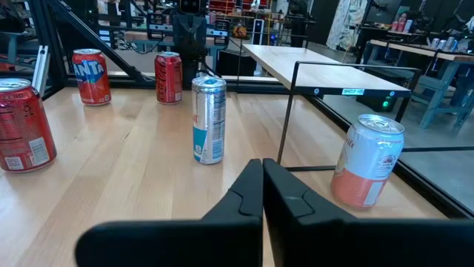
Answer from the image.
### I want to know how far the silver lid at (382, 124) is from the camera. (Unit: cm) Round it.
30

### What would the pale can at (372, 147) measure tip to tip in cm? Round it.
13

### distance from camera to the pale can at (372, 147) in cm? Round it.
29

